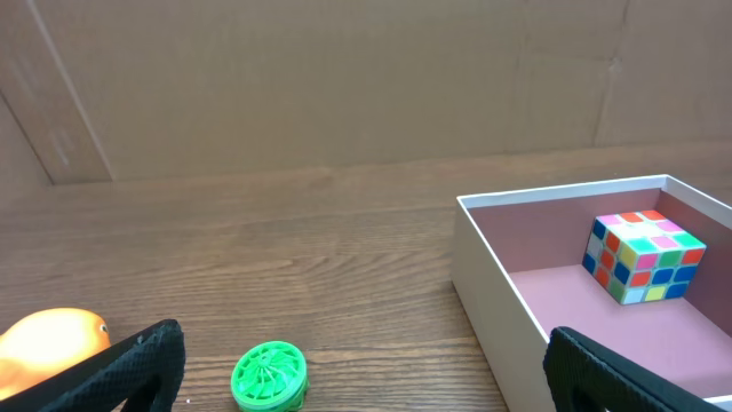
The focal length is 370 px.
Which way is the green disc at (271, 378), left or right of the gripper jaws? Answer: Left, as far as I can tell.
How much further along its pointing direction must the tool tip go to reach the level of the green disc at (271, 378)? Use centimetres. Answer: Around 10.0cm to go.
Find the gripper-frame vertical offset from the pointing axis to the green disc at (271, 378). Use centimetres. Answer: You'd move 13.8cm down.
